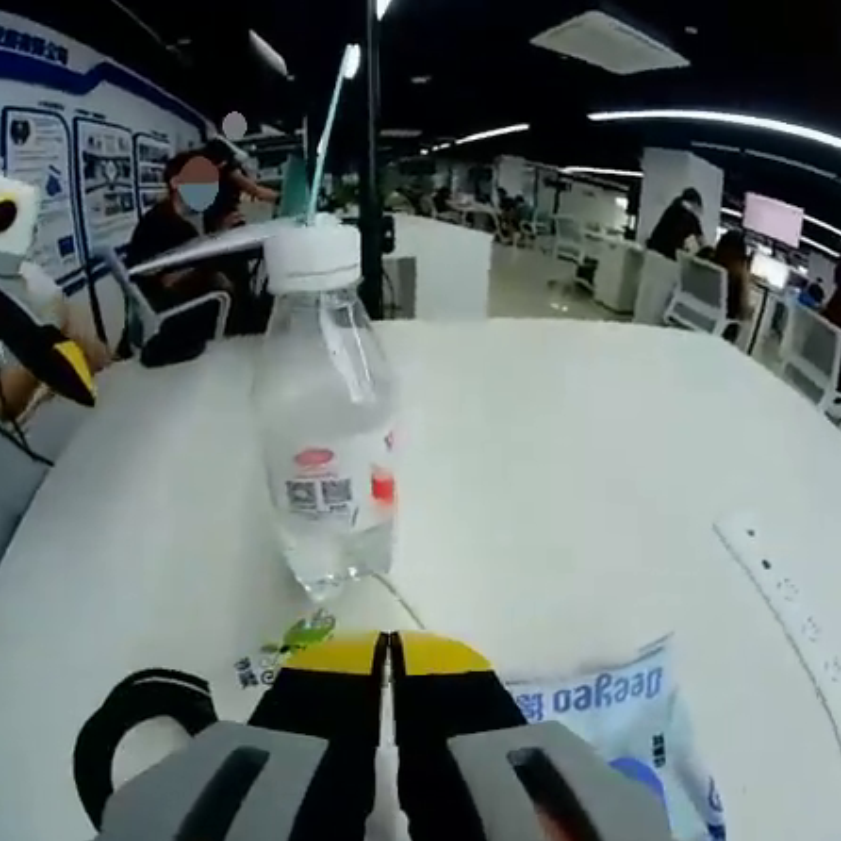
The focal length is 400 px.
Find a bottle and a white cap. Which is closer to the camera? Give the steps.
Bottle: at (321, 387), depth ≈ 13.0 cm
White cap: at (310, 259), depth ≈ 11.0 cm
Compare the depths: 11.0 < 13.0
Closer: white cap
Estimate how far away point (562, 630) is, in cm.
18.6
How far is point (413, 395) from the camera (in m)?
0.386
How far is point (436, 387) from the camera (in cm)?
40.0
